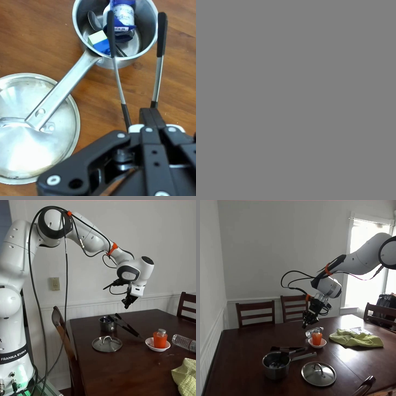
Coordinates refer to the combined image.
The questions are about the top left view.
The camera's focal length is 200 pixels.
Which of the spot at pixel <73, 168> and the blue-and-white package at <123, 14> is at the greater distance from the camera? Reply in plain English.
Depth comparison of the spot at pixel <73, 168> and the blue-and-white package at <123, 14>: the farther is the blue-and-white package at <123, 14>.

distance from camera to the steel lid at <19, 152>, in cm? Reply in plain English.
The steel lid at <19, 152> has a depth from the camera of 35.5 cm.

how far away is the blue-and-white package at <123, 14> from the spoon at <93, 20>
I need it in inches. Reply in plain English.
Going straight from the spoon at <93, 20> to the blue-and-white package at <123, 14> covers 2.6 in.

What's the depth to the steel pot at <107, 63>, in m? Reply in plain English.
The steel pot at <107, 63> lies at roughly 0.369 m from the camera.

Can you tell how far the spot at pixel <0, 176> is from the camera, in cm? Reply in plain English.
The spot at pixel <0, 176> appears at a camera distance of 34.3 cm.

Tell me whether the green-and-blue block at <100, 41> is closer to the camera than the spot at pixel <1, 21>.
yes

